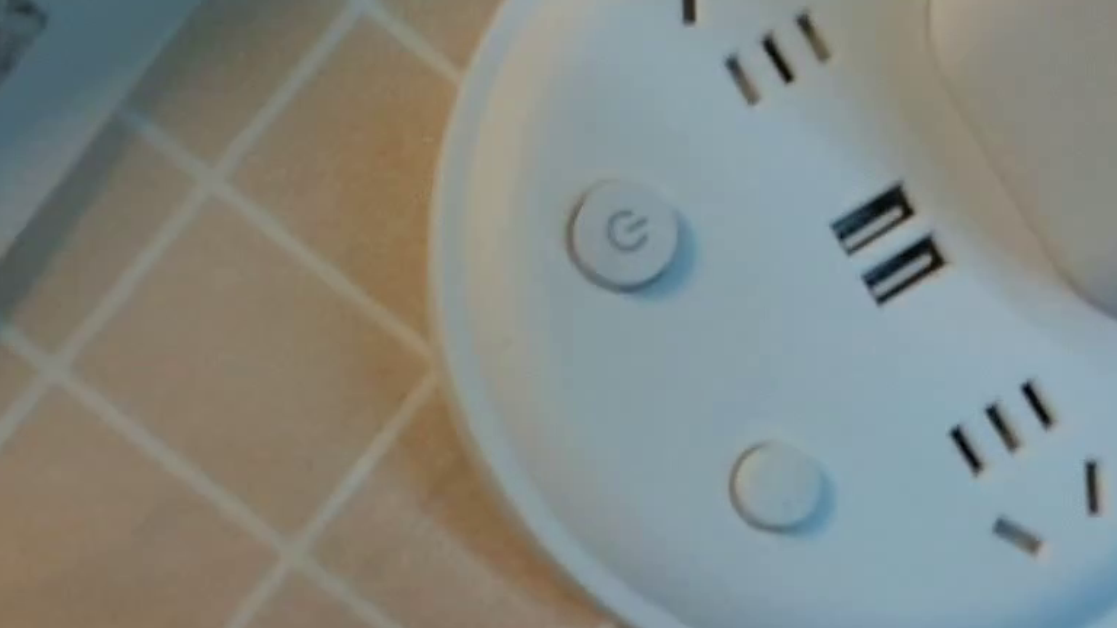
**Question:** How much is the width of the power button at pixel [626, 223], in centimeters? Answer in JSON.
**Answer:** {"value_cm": 1.5}

